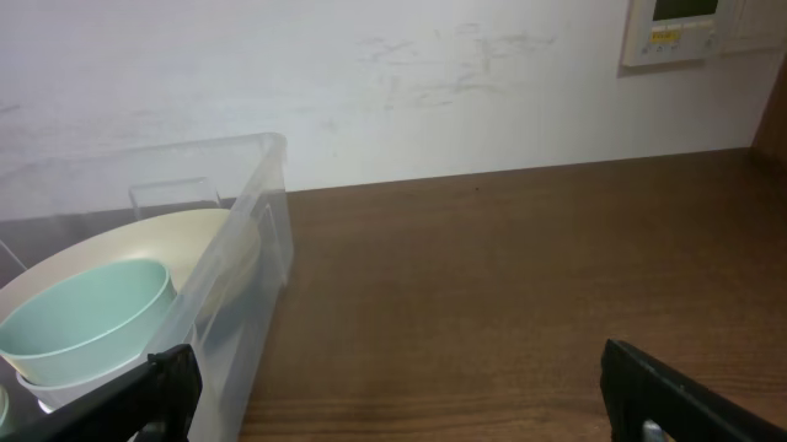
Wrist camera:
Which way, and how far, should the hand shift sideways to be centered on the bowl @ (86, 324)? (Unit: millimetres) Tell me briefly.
Approximately 175 mm left.
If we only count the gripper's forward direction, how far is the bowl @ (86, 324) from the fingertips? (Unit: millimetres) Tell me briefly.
Around 108 mm forward.
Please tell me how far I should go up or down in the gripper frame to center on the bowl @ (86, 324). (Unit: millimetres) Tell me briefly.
Move the gripper 78 mm down.
